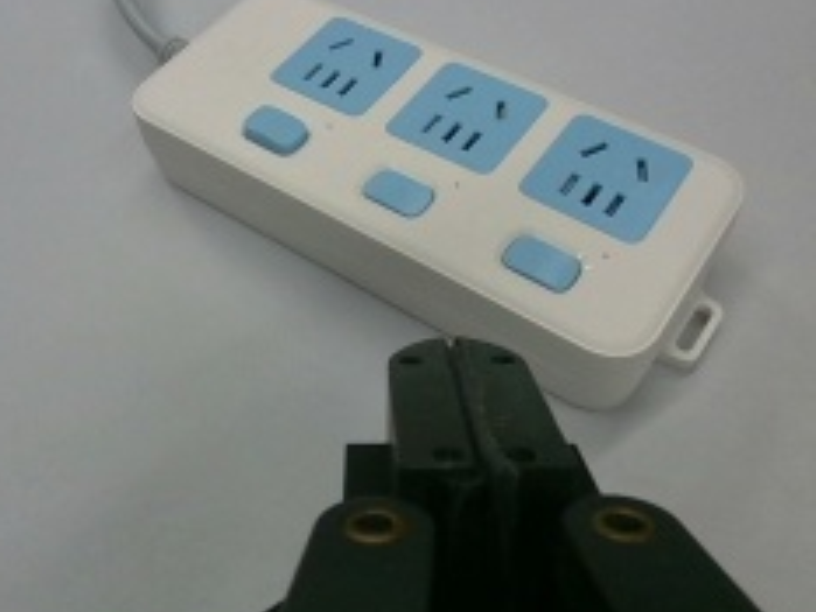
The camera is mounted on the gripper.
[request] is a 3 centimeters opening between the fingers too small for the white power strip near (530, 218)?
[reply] Yes
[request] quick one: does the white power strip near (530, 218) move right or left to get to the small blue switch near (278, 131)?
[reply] Left
